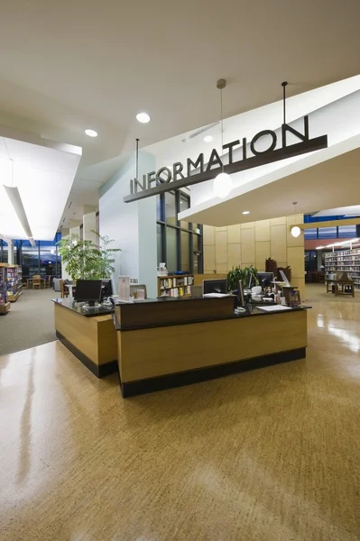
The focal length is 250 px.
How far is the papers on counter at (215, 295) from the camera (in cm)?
350.6
